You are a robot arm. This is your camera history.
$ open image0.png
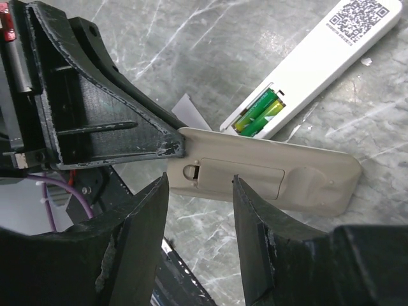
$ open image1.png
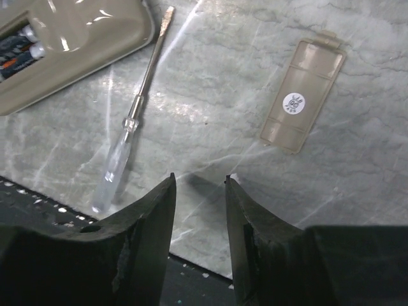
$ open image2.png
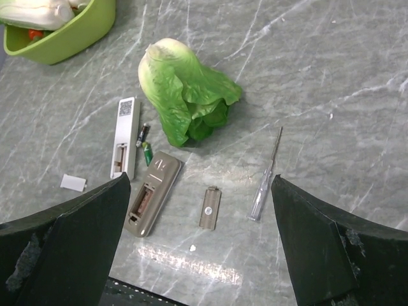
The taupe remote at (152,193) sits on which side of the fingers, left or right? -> I'm going with left.
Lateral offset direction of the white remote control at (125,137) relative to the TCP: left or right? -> Going by the photo, left.
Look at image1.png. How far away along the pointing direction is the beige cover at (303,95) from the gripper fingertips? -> I'd say 24 millimeters.
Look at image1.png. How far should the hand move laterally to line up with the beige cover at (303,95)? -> Looks like 54 millimeters right.
